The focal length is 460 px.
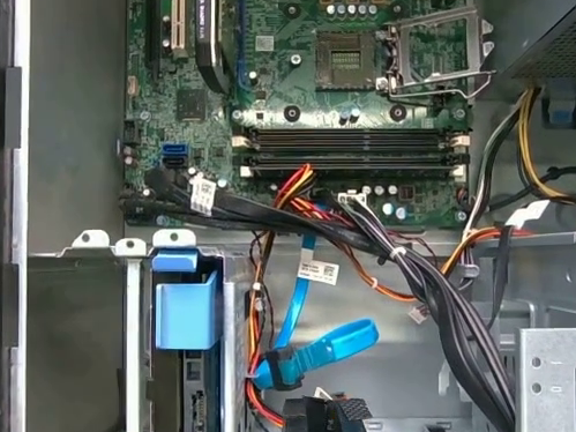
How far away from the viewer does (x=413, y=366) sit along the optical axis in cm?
32.9

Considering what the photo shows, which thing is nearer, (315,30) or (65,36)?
(65,36)

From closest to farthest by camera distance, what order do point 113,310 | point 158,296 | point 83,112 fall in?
point 158,296 < point 83,112 < point 113,310

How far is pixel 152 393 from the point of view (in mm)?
184

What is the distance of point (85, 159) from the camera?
10.55 inches

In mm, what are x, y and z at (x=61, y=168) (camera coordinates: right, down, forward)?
(-115, -24, 235)

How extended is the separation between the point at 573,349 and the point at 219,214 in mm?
178

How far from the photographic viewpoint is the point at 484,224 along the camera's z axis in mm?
324

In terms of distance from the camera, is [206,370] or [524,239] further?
[524,239]

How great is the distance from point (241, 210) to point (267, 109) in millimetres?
109

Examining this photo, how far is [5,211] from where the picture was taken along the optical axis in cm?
17.5

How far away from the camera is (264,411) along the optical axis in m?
0.237

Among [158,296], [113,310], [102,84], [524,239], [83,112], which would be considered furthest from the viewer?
[113,310]

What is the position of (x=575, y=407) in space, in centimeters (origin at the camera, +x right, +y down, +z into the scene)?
(11.1, 7.4, 17.0)

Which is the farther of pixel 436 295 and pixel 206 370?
pixel 436 295

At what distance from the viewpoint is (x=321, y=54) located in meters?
0.333

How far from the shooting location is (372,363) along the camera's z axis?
0.331 meters

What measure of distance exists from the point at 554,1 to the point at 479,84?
80 millimetres

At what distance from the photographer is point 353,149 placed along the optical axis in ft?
1.043

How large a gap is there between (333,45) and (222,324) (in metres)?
0.226

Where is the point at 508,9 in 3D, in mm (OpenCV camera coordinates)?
(134, -125, 282)

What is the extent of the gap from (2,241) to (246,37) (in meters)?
0.229

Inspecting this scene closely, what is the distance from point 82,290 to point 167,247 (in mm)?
118
